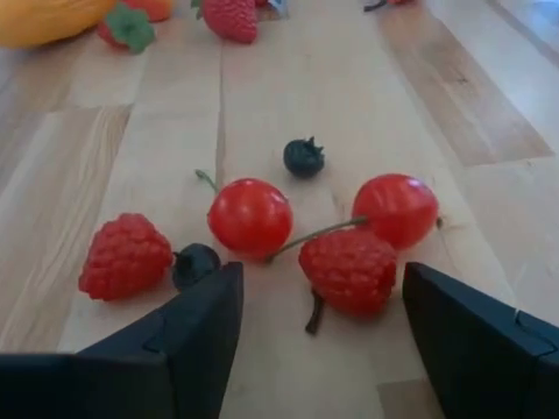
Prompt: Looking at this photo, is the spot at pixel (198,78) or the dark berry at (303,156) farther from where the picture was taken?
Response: spot at pixel (198,78)

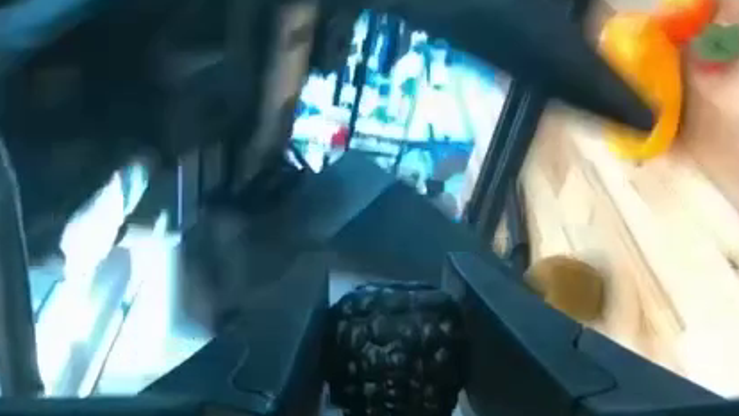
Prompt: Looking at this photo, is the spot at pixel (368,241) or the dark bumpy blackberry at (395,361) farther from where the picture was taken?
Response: spot at pixel (368,241)

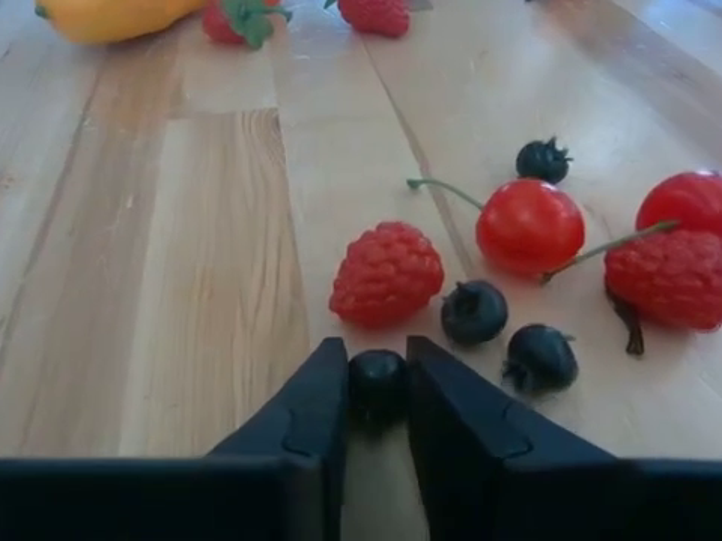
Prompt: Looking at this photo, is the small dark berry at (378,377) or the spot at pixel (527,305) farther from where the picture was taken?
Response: spot at pixel (527,305)

